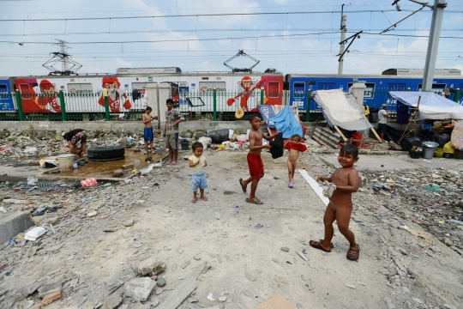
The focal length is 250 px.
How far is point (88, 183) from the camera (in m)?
5.45
